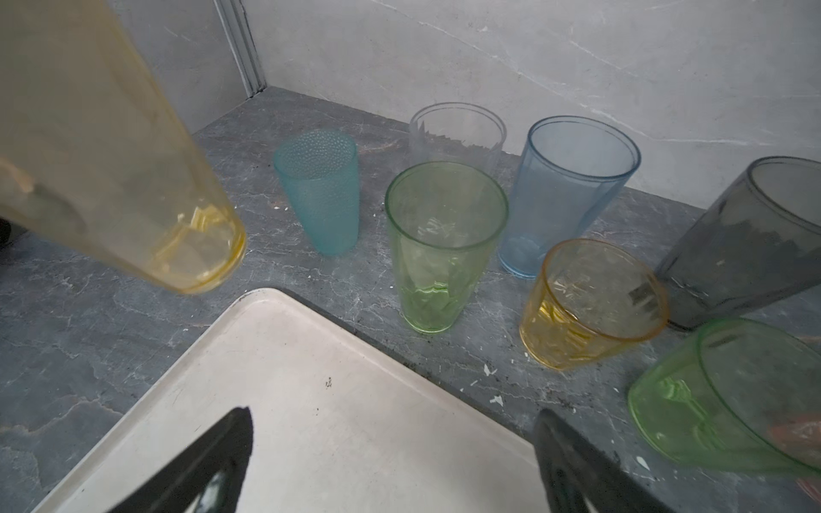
<question>Would cropping away the left half of this picture keep the short green tumbler at pixel 725,405 in view?
A. no B. yes</question>
<answer>B. yes</answer>
<question>If the hand sits mid-frame, which side of it, right or left, has less room to spare because of the short green tumbler at pixel 725,405?
A. left B. right</question>
<answer>B. right</answer>
